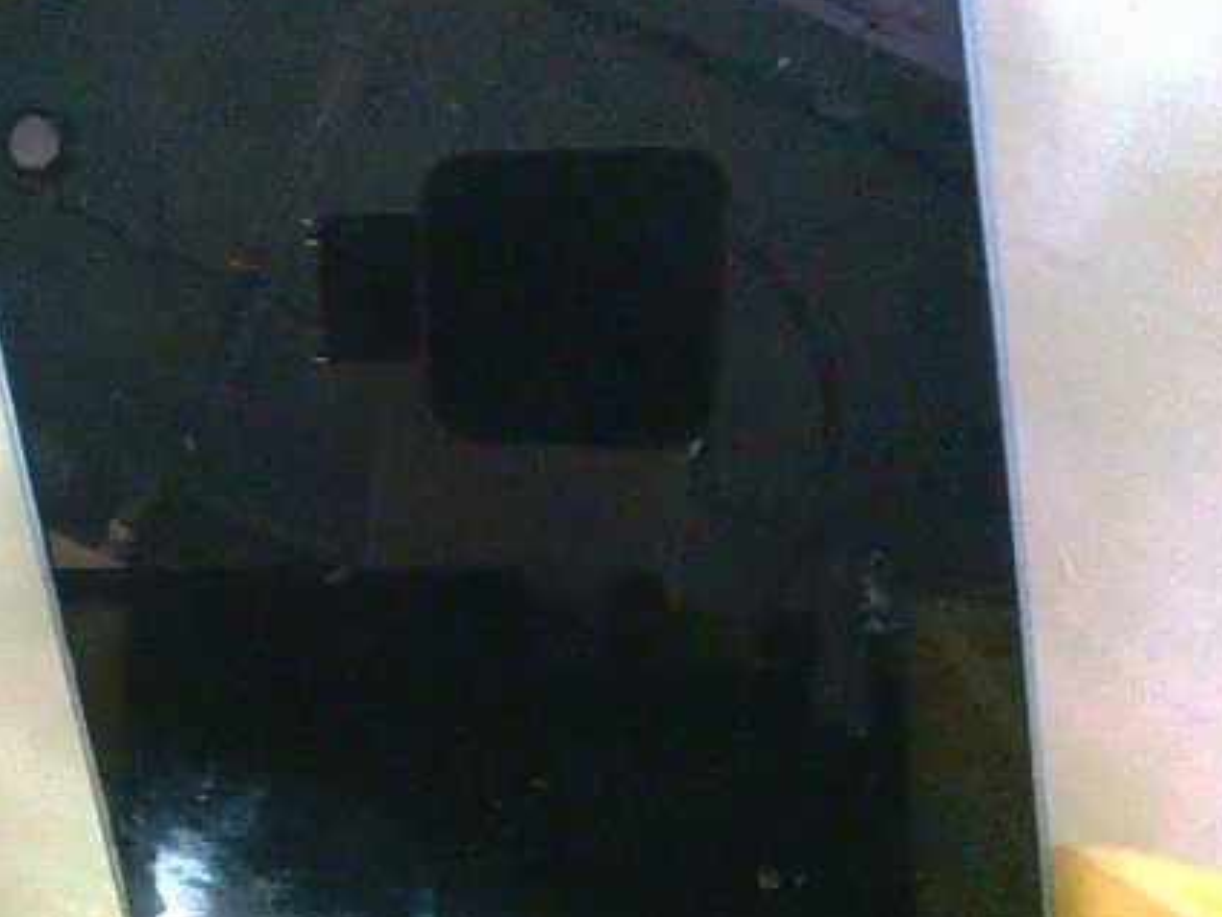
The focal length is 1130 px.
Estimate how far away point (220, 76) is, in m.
0.09
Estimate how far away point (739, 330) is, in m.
0.09
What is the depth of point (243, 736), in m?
0.09
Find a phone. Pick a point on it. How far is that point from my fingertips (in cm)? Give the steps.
Where the fingertips would meet: at (484, 914), depth ~ 9.3 cm
Phone: at (471, 162), depth ~ 8.7 cm
Forward = object depth - fingertip depth = 8.7 - 9.3 = -0.6 cm
Right of the fingertips ~ -0.1 cm
Down from the fingertips ~ -6.0 cm
Total distance = sqrt(forward**2 + right**2 + down**2) = sqrt((-0.6)**2 + (-0.1)**2 + (-6.0)**2) = 6.0 cm
